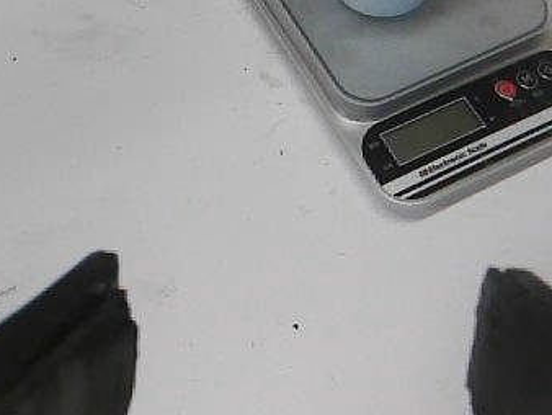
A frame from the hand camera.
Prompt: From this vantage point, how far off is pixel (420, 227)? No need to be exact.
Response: Depth: 0.41 metres.

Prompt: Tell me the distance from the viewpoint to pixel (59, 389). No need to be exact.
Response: Estimated at 0.09 metres.

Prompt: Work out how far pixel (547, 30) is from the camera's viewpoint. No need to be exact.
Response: That's 0.43 metres.

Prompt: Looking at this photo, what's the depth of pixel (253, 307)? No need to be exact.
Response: About 0.40 metres.

